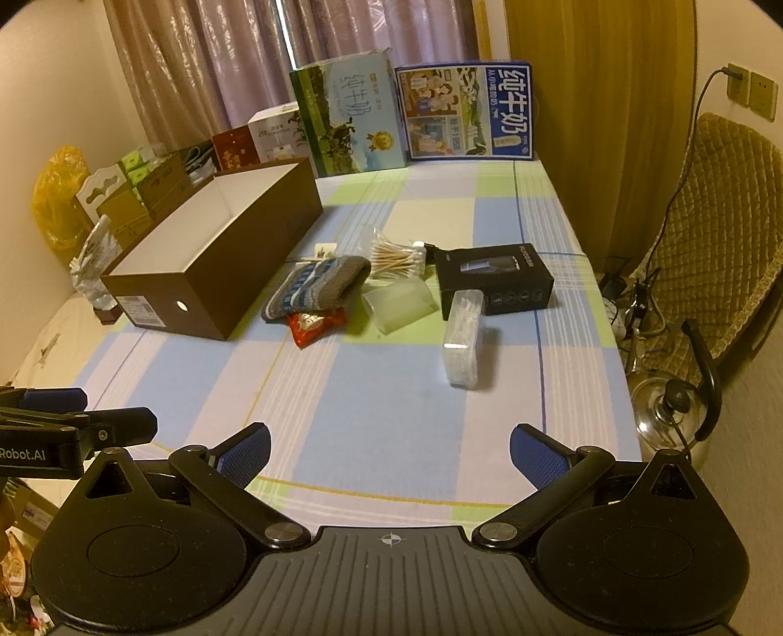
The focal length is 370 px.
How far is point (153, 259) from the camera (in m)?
0.547
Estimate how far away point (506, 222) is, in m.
0.538
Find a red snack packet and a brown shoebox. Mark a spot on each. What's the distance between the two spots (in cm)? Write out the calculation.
Red snack packet: pixel (306, 328), depth ≈ 41.9 cm
Brown shoebox: pixel (191, 277), depth ≈ 38.3 cm
Difference across the image ≈ 15.0 cm
Depth difference = 41.9 − 38.3 = 3.6 cm
Straight-line distance = √(difference across the image² + depth difference²) = √(15.0² + 3.6²) = 15.4 cm
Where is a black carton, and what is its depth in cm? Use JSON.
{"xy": [512, 277], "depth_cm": 38.6}
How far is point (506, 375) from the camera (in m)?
0.351
